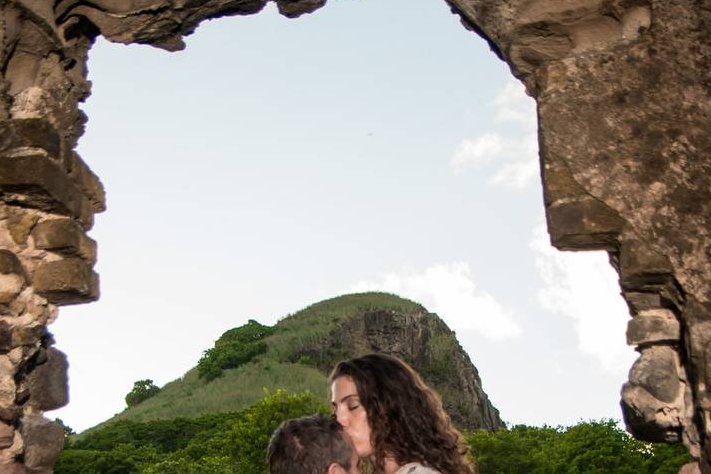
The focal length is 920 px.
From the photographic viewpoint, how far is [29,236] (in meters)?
3.95

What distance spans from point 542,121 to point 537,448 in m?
36.8

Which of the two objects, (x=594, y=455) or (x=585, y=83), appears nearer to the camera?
(x=585, y=83)

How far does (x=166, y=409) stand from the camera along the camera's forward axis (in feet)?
199

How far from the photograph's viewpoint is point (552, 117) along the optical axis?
138 inches

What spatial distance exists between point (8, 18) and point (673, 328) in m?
2.98

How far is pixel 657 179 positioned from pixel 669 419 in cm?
85

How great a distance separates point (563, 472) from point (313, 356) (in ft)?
146

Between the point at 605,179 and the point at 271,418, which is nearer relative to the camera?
the point at 605,179

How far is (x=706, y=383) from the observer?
305cm

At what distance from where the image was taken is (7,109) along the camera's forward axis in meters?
3.96

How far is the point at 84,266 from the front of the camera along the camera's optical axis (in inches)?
157

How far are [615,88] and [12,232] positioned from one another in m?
2.53

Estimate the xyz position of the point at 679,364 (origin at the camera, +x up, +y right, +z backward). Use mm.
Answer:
(-451, 1146, -3274)

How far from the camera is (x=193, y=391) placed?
66.1 meters

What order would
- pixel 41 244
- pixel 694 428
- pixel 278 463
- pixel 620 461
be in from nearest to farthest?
pixel 278 463, pixel 694 428, pixel 41 244, pixel 620 461

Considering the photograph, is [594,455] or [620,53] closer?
[620,53]

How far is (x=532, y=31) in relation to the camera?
12.0 feet

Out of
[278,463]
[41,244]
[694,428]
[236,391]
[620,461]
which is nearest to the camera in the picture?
[278,463]

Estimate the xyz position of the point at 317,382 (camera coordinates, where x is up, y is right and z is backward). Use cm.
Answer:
(-974, -255, -6181)

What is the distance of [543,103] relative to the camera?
140 inches

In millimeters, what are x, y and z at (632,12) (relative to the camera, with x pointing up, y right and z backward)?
(851, 1050, -3517)

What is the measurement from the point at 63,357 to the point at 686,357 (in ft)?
8.86
